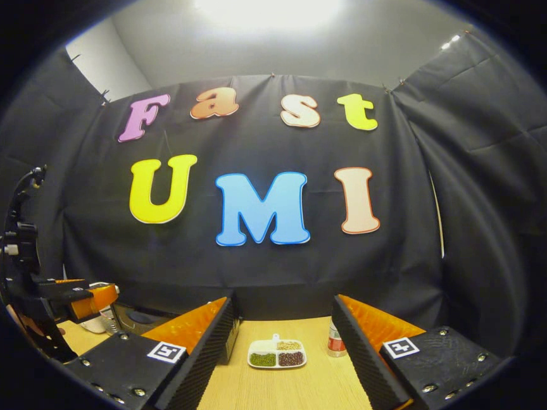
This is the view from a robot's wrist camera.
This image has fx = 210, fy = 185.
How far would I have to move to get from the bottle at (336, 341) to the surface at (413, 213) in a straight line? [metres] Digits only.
0.627
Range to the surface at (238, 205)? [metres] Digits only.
0.677
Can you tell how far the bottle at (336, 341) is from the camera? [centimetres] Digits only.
36.3
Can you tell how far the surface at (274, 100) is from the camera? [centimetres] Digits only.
79.1
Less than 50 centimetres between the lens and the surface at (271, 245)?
No.
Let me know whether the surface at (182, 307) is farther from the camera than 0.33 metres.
Yes.
